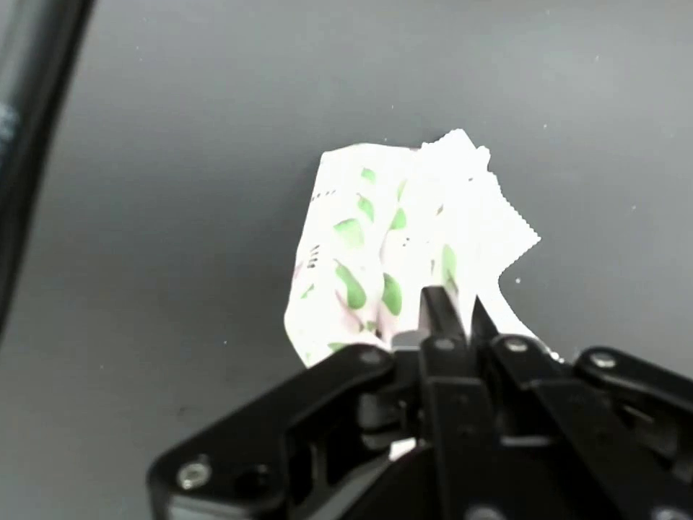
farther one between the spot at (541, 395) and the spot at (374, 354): spot at (374, 354)
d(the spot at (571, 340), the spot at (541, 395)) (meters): 0.231
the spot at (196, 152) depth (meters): 0.291
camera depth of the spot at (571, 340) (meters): 0.309
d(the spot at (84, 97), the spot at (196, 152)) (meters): 0.065
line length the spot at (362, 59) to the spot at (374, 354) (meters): 0.205
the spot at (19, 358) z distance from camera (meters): 0.317
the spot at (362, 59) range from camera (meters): 0.281
